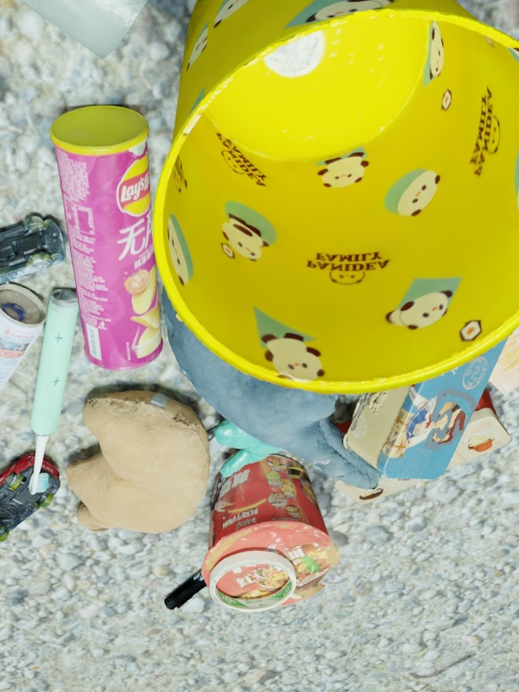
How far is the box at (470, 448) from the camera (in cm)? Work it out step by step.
Edge pixels: (335, 482), (505, 444)
Actual size across the view ≈ 17.3 cm
Size in the image = √((505 − 335)² + (482 − 444)²) = 174 px
Focal length ≈ 880 px
Distance from the camera = focal length × actual size / size in the image = 880 × 17.3 / 174 = 87.5 cm
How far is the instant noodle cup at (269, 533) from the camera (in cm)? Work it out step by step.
Edge pixels: (269, 455), (269, 609)
Actual size across the view ≈ 16.0 cm
Size in the image = 609 − 455 = 154 px
Distance from the camera = focal length × actual size / size in the image = 880 × 16.0 / 154 = 91.4 cm
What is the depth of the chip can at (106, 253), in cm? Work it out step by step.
Edge pixels: (97, 106), (116, 370)
Actual size across the view ≈ 21.2 cm
Size in the image = √((116 − 97)² + (370 − 106)²) = 265 px
Distance from the camera = focal length × actual size / size in the image = 880 × 21.2 / 265 = 70.4 cm
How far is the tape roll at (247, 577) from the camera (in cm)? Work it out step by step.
Edge pixels: (208, 581), (296, 581)
Actual size across the view ≈ 8.7 cm
Size in the image = 296 − 208 = 88 px
Distance from the camera = focal length × actual size / size in the image = 880 × 8.7 / 88 = 87.0 cm
